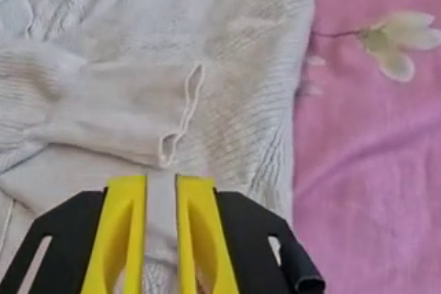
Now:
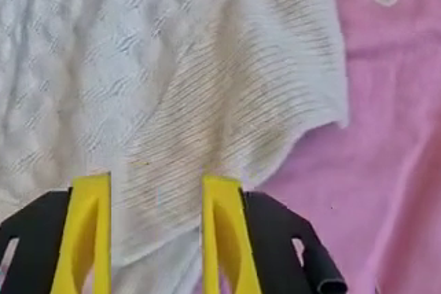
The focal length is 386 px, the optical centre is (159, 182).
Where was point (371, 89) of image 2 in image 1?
[401, 188]
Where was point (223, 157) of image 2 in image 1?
out of view
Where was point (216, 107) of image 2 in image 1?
hidden
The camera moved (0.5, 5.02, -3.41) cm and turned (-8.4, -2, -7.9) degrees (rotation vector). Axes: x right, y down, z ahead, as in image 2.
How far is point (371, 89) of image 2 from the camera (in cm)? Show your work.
In image 1: (401, 188)
Lens distortion: too large to triangulate
Depth ≈ 20.8 cm
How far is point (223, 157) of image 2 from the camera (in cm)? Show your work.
In image 1: out of view, so can't triangulate
Depth ≈ 21.2 cm
